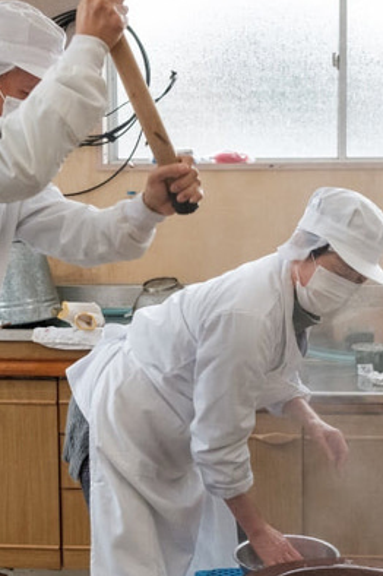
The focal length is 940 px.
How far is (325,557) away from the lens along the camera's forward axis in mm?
1800

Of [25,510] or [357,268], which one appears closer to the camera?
[357,268]

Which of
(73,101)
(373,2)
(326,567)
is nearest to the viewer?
(73,101)

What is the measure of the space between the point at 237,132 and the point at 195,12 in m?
0.49

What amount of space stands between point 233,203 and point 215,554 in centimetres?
159

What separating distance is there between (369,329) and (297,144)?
0.76 metres

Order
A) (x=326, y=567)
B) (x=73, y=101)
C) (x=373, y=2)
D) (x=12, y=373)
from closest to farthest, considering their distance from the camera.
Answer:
(x=73, y=101) < (x=326, y=567) < (x=12, y=373) < (x=373, y=2)

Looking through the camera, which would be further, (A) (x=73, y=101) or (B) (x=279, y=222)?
(B) (x=279, y=222)

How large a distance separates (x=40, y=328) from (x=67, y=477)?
1.68ft

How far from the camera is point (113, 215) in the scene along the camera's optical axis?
6.37 feet

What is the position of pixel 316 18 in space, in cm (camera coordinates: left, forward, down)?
(-47, 361, -102)

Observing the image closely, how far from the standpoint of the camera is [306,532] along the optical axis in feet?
9.94

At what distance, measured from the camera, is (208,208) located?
361 centimetres

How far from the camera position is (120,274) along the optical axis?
3.65 m

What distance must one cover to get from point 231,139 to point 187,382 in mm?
1830

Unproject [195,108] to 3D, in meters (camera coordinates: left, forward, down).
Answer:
(-0.01, 3.68, -0.70)

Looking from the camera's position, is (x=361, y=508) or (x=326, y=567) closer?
(x=326, y=567)

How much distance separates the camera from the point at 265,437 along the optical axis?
9.83 feet

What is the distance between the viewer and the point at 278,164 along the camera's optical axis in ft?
11.8

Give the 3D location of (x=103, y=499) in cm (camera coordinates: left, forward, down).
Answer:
(19, 202, 45)

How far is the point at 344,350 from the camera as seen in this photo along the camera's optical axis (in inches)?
137

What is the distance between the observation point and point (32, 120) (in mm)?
1399

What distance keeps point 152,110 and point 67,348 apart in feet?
5.23
